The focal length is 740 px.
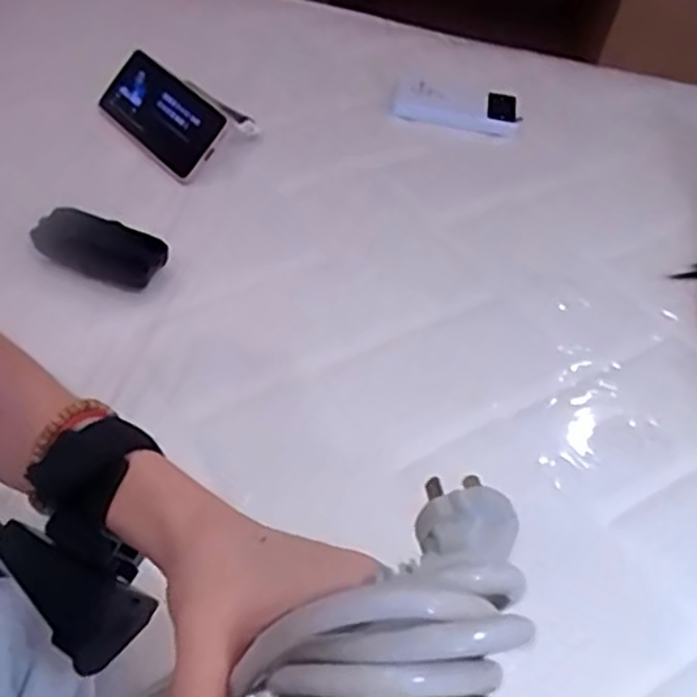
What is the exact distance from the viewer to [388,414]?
0.58 meters

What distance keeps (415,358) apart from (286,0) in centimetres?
71.4

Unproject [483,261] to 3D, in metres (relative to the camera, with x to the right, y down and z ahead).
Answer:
(0.130, -0.084, 0.711)

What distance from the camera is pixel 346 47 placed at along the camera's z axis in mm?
985

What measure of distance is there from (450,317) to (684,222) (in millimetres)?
288

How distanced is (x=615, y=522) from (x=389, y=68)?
0.65 m

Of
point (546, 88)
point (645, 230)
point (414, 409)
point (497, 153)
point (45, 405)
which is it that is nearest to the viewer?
point (45, 405)

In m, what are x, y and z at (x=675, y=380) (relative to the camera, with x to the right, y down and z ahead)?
(0.280, 0.027, 0.632)

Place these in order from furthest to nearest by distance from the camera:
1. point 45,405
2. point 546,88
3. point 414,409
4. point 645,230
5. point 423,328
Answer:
point 546,88 > point 645,230 > point 423,328 > point 414,409 > point 45,405

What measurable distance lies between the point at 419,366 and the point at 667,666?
280mm

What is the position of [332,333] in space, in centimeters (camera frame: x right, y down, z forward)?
(-1.4, -1.3, 63.5)

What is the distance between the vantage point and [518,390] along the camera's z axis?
1.985ft

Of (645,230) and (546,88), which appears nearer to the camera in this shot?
(645,230)

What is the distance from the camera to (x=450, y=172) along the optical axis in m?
0.81

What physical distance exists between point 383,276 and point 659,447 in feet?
0.92

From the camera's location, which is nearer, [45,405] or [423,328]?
[45,405]

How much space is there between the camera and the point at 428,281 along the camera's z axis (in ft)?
2.28

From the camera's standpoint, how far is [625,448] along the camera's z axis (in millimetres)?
576

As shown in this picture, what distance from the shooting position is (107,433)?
12.11 inches

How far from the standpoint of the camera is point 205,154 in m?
0.73

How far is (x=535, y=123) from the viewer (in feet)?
2.85

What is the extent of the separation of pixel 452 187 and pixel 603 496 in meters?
0.38

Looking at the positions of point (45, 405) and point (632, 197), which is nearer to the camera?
point (45, 405)
